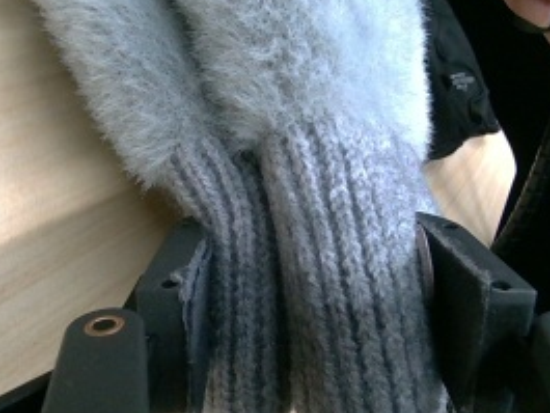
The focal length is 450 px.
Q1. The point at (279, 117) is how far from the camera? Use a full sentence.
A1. The camera is separated from the point at (279, 117) by 85 mm.

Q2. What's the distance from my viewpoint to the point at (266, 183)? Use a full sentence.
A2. The estimated depth of the point at (266, 183) from the camera is 86 mm.

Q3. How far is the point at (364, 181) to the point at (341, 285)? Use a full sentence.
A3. The vector from the point at (364, 181) to the point at (341, 285) has a length of 19 mm.

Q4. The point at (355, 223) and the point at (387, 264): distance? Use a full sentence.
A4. The segment joining the point at (355, 223) and the point at (387, 264) has a length of 9 mm.

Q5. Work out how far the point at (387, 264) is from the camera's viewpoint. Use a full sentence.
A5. The camera is separated from the point at (387, 264) by 80 mm.

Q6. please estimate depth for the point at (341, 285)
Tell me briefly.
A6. The point at (341, 285) sits 79 mm from the camera.

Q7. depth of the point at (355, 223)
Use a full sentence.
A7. The camera sees the point at (355, 223) at a depth of 80 mm.

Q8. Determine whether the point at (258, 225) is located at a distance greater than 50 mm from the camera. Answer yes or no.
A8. yes

